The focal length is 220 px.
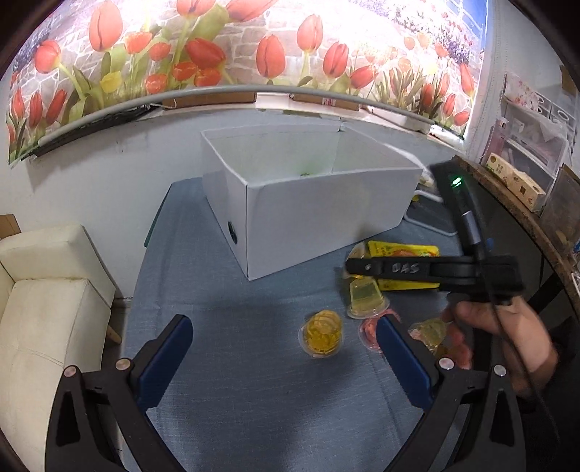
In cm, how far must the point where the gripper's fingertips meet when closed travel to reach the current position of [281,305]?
10.6

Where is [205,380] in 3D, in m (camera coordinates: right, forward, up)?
(-0.072, 0.166, -0.115)

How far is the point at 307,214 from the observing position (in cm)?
22.2

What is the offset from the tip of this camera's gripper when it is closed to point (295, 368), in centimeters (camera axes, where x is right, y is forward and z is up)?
(0.9, 5.5, -7.3)

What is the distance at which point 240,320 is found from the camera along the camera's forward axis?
0.21m

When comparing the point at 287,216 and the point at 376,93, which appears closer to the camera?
the point at 287,216

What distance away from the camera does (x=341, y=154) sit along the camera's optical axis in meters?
0.43

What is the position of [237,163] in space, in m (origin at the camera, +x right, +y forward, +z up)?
(-0.082, 0.354, 0.150)

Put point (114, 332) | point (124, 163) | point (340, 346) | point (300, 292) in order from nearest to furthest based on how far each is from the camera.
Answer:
point (340, 346)
point (300, 292)
point (124, 163)
point (114, 332)

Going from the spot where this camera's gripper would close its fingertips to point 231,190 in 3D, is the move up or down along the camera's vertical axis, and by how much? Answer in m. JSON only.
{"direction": "up", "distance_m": 0.092}

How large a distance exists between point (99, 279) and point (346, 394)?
0.81 meters

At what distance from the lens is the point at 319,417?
15.2cm

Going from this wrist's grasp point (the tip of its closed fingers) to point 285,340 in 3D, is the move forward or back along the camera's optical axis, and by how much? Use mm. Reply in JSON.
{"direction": "forward", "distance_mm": 74}

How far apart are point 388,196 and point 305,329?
206 mm

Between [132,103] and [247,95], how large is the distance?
270 millimetres

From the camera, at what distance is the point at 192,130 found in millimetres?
411

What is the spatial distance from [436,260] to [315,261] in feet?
0.55

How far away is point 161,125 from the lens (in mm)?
381

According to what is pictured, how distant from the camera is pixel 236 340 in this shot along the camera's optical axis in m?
0.20

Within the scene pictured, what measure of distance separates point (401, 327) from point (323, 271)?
18.4 cm

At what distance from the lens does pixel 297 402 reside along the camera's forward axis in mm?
162

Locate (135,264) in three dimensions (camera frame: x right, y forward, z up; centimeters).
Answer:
(-51.9, 63.8, -4.7)

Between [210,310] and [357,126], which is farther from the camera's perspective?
[357,126]

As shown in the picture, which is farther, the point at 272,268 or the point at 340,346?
the point at 272,268

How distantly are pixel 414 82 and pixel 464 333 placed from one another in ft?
2.07

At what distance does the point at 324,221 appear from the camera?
0.24 m

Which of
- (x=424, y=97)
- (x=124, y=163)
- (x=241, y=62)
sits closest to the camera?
(x=241, y=62)
